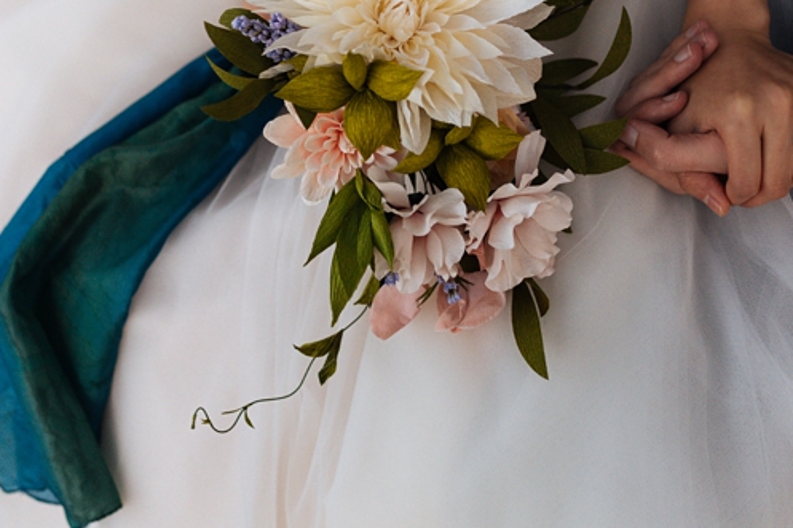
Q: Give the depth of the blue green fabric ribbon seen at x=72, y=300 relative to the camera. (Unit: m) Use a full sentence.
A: The blue green fabric ribbon seen at x=72, y=300 has a depth from the camera of 0.875 m.
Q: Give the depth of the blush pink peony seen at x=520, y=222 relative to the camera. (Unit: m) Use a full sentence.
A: The blush pink peony seen at x=520, y=222 has a depth from the camera of 0.732 m.
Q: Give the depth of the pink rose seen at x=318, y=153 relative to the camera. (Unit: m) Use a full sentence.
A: The pink rose seen at x=318, y=153 has a depth from the camera of 0.710 m.
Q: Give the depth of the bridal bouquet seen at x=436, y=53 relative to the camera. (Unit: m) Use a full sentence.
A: The bridal bouquet seen at x=436, y=53 has a depth from the camera of 0.666 m.
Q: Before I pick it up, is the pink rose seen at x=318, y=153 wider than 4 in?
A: no
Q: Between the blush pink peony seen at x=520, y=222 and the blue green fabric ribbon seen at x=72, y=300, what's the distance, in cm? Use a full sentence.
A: The straight-line distance between the blush pink peony seen at x=520, y=222 and the blue green fabric ribbon seen at x=72, y=300 is 34.6 cm.
